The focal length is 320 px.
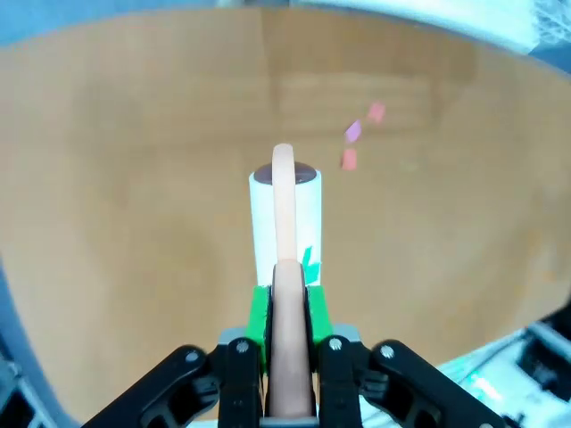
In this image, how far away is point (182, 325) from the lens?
15.47 inches

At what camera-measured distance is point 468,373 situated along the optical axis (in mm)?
682

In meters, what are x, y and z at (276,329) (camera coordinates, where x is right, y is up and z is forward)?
(-0.004, -0.045, 0.127)

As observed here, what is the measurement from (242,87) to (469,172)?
358 mm

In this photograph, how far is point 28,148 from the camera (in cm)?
30.3

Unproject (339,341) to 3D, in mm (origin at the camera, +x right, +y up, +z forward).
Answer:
(20, -44, 111)

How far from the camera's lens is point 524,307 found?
0.552 meters

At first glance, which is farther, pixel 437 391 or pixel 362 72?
pixel 362 72

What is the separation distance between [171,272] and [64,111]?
0.240 meters

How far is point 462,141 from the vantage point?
431mm

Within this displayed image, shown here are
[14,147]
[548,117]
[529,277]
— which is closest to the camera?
[14,147]

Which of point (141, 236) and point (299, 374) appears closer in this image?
point (299, 374)

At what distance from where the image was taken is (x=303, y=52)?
0.359m

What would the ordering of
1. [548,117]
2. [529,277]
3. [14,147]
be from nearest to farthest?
1. [14,147]
2. [548,117]
3. [529,277]

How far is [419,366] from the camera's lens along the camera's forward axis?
0.094m

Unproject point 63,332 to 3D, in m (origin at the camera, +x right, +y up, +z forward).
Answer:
(-0.307, -0.158, 0.358)

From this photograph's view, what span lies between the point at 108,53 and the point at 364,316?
0.489 meters

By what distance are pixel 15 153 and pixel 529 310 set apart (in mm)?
973

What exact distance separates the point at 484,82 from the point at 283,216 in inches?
18.76

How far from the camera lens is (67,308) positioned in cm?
35.3

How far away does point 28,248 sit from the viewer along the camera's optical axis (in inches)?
12.81

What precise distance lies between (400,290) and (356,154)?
21.1 cm
